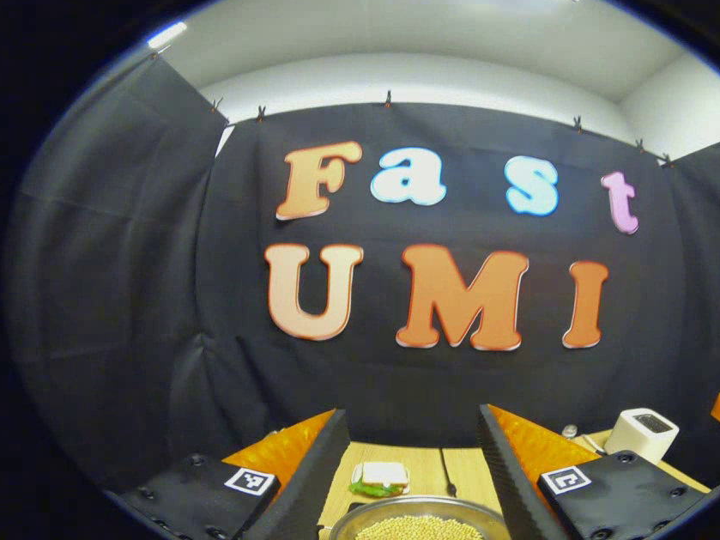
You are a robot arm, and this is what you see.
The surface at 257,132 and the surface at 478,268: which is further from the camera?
surface at 257,132
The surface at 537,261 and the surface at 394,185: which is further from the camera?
surface at 394,185
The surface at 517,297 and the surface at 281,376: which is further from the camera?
surface at 281,376
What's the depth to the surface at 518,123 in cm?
69.7
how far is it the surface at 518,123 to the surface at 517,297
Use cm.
67.9
